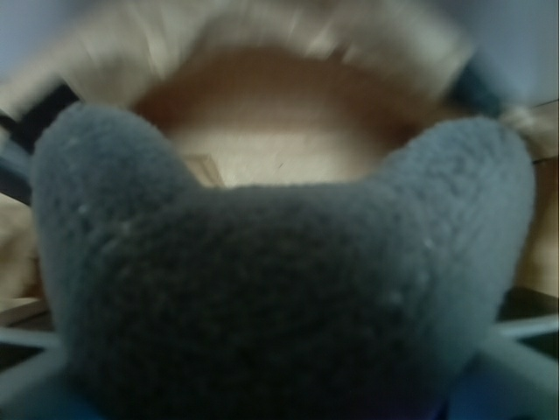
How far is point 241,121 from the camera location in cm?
18.2

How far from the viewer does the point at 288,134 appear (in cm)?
19.0

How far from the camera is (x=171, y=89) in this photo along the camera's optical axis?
166 mm

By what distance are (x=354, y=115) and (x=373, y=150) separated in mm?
28

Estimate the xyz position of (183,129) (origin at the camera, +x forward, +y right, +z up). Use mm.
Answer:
(180, -52, 53)

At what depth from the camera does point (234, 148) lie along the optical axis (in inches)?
7.37

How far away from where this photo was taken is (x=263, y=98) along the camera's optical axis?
0.582 ft

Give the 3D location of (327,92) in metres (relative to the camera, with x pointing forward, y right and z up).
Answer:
(0.179, 0.039, 0.077)

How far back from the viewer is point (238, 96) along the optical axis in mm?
175

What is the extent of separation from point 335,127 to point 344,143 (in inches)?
0.51

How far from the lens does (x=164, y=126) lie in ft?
0.58

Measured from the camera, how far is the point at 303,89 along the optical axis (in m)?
0.18

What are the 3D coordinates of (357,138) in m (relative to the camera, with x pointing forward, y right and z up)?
(0.196, 0.063, 0.052)

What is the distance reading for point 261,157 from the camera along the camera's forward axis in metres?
0.19
